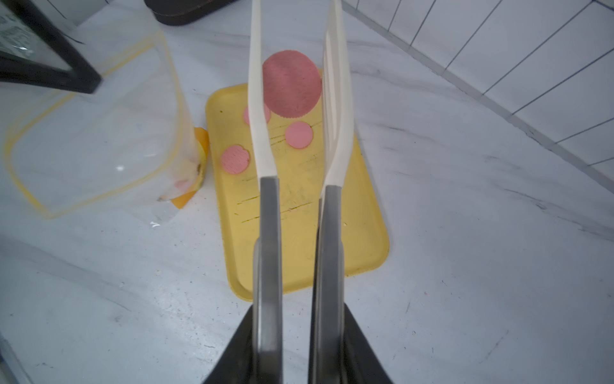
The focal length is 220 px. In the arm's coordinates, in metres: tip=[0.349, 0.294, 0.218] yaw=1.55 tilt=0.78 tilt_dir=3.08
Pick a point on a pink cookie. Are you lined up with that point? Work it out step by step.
Pink cookie: at (235, 156)
Going straight down, the gripper lands at: (293, 282)
Offset right in the image ~ -0.090 m
Offset up in the image ~ 0.164 m
Image right, in the arm's axes = (cos(yaw), sin(yaw)) = (cos(1.55), sin(1.55)) = (0.021, 1.000)
Image up, in the arm's axes = (-sin(yaw), cos(yaw)) = (-1.000, 0.021)
Move = offset right * image right + offset up * image up = -0.090 * (0.021, 1.000) + 0.164 * (-1.000, 0.021) = (-0.166, -0.087) m
Goal = tip + move = (0.349, 0.294) + (-0.166, -0.087) = (0.183, 0.207) m
Length of the move = sqrt((-0.166)**2 + (-0.087)**2) = 0.187 m
Lined up (within 0.02 m)? 0.187 >= 0.02, so no
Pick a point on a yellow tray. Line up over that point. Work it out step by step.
Yellow tray: at (299, 163)
Going straight down, the gripper lands at: (293, 282)
Offset right in the image ~ 0.007 m
Offset up in the image ~ 0.158 m
Image right, in the arm's axes = (cos(yaw), sin(yaw)) = (cos(1.55), sin(1.55)) = (0.021, 1.000)
Image up, in the arm's axes = (-sin(yaw), cos(yaw)) = (-1.000, 0.021)
Move = offset right * image right + offset up * image up = 0.007 * (0.021, 1.000) + 0.158 * (-1.000, 0.021) = (-0.158, 0.010) m
Goal = tip + move = (0.349, 0.294) + (-0.158, 0.010) = (0.191, 0.304) m
Length of the move = sqrt((-0.158)**2 + 0.010**2) = 0.158 m
Lined up before moving (within 0.02 m)? 0.158 >= 0.02, so no
